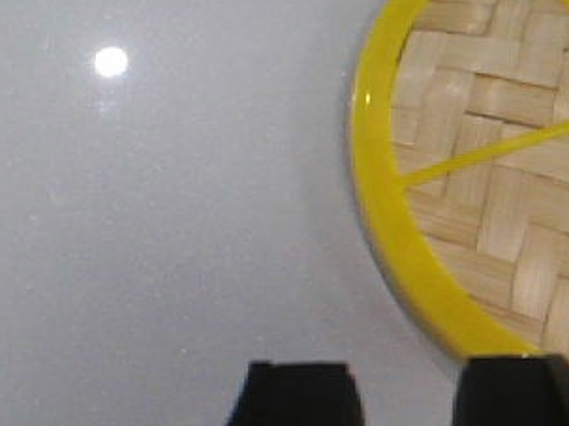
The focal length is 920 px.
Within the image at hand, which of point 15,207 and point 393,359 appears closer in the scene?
point 393,359

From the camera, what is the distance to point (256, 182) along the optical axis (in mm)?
345

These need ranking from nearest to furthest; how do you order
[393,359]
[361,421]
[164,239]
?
[361,421] < [393,359] < [164,239]

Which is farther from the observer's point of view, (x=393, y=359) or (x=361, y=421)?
(x=393, y=359)

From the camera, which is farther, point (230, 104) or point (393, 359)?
point (230, 104)

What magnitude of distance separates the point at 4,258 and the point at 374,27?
0.156 meters

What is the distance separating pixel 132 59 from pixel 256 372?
0.272m

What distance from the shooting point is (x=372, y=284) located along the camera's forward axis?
1.077 feet

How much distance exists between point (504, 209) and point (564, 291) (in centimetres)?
3.4

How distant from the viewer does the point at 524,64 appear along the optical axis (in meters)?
0.324

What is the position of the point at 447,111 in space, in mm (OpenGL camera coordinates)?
(58, 36, -324)

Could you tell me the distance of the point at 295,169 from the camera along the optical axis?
1.135 feet

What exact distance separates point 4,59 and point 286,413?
0.297 meters

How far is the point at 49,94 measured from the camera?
0.361m

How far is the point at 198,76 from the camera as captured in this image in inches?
14.27

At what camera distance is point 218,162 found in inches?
13.73

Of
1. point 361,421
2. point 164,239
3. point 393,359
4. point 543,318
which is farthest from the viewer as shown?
point 164,239

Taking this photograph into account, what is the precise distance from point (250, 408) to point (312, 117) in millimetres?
258

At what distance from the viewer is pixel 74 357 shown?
32.4cm

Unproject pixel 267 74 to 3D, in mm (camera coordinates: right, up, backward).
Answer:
(-7, 54, -362)

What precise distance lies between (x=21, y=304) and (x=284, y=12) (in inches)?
5.84

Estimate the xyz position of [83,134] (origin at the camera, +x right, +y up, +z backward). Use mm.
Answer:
(-74, 30, -355)

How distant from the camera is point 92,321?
32.8 cm
